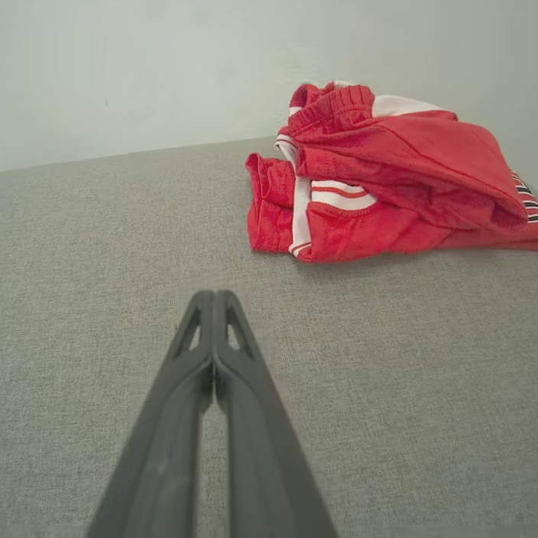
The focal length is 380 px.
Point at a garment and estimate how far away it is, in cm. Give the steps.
Pixel: (391, 182)
Edges: (250, 175), (506, 164)
Apparent size = sqrt((506 - 250)^2 + (175 - 164)^2) = 256 px
True size ≈ 18.0 cm
Depth = focal length * true size / apparent size = 380 * 18.0 / 256 = 26.7 cm
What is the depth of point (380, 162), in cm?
24.6
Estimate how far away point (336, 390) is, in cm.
19.7
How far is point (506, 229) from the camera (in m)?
0.234
